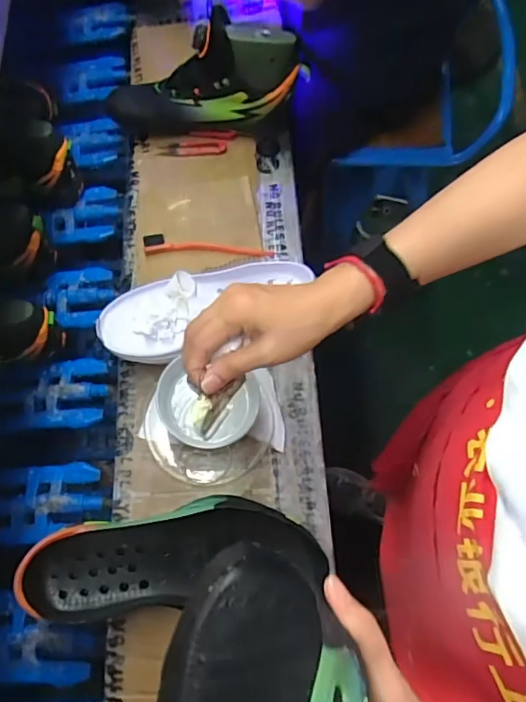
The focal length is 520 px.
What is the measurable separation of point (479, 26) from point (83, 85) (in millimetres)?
1178

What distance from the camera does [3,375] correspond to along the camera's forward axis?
645 mm

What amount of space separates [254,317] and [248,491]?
0.865 feet

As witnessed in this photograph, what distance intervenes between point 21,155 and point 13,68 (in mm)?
247

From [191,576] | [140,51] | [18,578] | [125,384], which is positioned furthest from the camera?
[140,51]

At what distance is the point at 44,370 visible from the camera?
661 millimetres

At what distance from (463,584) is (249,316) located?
24.9 centimetres

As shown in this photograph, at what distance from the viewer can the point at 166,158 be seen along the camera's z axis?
0.744 m

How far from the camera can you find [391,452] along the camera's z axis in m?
0.673

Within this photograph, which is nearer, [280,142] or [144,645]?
[144,645]

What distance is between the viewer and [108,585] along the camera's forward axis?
1.589 feet

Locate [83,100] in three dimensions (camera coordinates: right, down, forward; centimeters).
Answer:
(-31.1, -42.1, 84.4)

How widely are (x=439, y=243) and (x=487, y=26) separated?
146.5 cm

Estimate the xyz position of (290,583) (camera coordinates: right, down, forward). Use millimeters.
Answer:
(11, 139, 318)

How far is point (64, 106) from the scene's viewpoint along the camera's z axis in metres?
0.853

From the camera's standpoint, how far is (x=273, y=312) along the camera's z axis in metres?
0.390

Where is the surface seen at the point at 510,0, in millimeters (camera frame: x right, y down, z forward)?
(429, -632, 1015)

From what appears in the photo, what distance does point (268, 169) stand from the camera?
0.745m

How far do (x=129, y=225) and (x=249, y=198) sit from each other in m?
0.170

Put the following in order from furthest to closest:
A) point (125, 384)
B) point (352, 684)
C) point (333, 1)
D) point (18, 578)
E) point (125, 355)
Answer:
point (333, 1)
point (125, 384)
point (125, 355)
point (18, 578)
point (352, 684)

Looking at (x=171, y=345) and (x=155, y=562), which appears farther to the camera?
(x=171, y=345)

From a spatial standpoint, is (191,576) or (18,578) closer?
(18,578)

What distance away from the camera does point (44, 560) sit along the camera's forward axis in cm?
47.6
